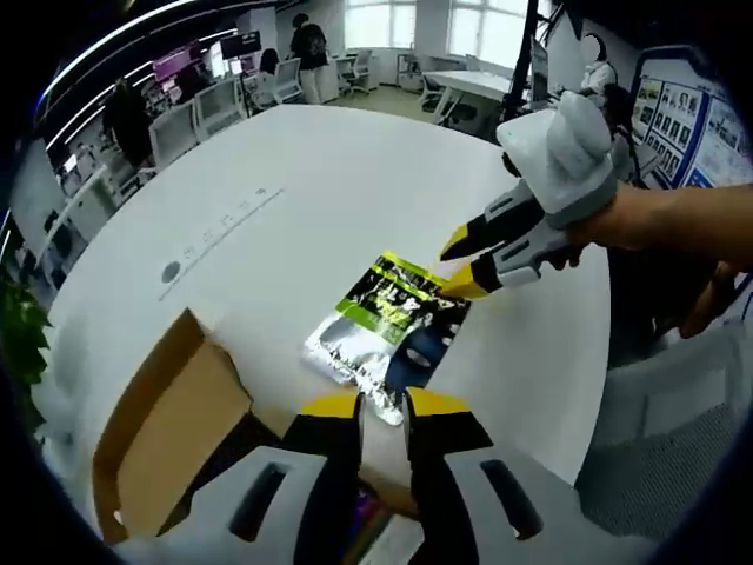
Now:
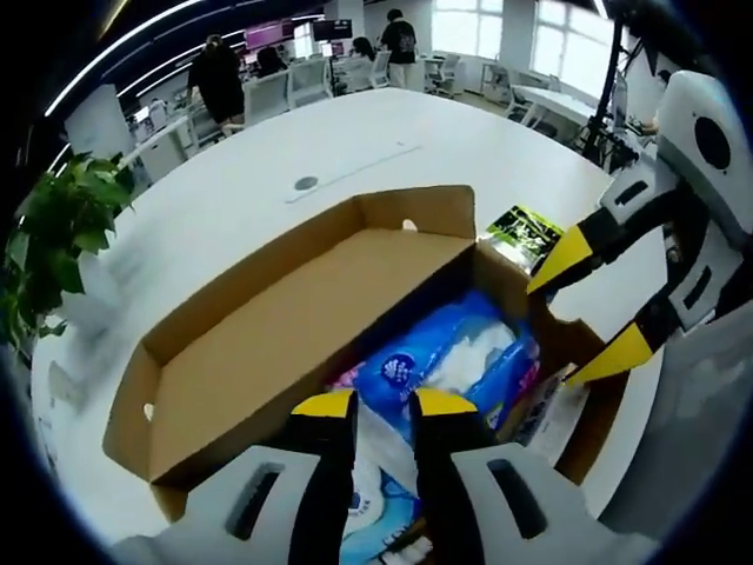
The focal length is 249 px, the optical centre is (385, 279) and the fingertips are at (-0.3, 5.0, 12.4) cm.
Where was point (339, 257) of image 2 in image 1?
[184, 384]
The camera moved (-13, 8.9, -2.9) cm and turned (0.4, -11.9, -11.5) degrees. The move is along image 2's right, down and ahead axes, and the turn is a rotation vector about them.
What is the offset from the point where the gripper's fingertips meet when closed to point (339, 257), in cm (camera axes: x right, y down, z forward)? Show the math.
Same point in image 1: (184, 384)
Lens distortion: too large to triangulate
Depth ≈ 23.0 cm
Right of the camera = (x − centre x) × depth / focal length = (339 − 385) × 23.0 / 249 = -4.2 cm
Down from the camera = (y − centre y) × depth / focal length = (257 − 279) × 23.0 / 249 = -2.0 cm
From the fingertips = (right, down, depth) − fingertips = (-4.2, -2.0, 23.0) − (-0.3, 5.0, 12.4) = (-3.9, -7.0, 10.6) cm
Between the fingers? no
